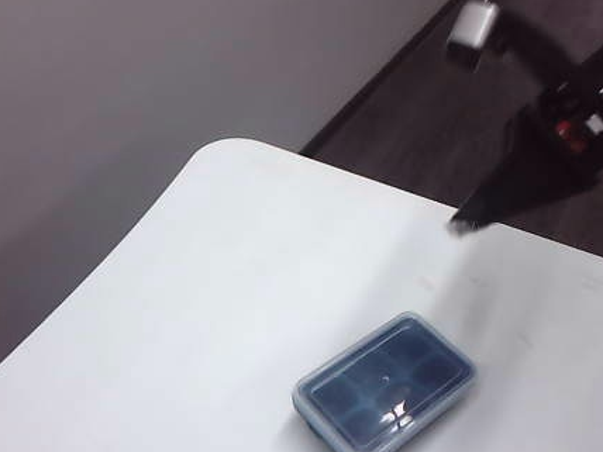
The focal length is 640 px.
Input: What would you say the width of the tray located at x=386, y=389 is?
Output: Roughly 6.8cm
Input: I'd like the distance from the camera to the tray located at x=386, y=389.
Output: Roughly 40.8cm
